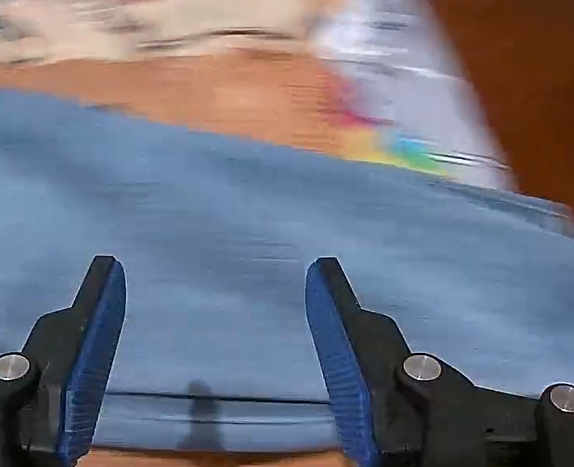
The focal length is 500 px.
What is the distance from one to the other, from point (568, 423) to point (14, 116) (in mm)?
287

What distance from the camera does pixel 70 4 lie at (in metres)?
0.361

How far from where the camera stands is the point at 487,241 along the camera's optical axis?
25.4 centimetres

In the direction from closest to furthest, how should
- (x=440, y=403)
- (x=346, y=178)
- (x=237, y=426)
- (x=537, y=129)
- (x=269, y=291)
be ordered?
(x=440, y=403) < (x=237, y=426) < (x=269, y=291) < (x=346, y=178) < (x=537, y=129)

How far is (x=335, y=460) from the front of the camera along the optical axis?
210 mm

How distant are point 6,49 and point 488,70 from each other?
1.094 metres

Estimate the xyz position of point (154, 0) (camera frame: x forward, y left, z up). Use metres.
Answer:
(0.367, 0.105, 0.188)

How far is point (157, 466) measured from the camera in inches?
7.79

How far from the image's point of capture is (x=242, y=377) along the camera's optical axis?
209 millimetres

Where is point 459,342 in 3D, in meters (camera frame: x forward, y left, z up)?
(0.226, -0.082, -0.053)

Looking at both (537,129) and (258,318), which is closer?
(258,318)

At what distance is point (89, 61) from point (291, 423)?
305mm

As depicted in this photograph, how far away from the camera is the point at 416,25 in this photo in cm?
43.2

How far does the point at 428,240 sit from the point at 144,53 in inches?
9.92

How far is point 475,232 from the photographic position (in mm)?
256

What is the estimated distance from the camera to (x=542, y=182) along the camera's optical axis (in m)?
0.965

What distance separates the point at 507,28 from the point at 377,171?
1.220 meters

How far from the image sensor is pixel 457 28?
1.200 m

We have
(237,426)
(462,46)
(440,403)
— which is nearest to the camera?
(440,403)

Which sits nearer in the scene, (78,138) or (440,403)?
(440,403)

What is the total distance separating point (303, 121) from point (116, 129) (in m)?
0.124

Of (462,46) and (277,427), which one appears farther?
(462,46)

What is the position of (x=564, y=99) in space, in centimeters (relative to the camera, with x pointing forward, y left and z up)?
(109.7, -70.9, 30.0)
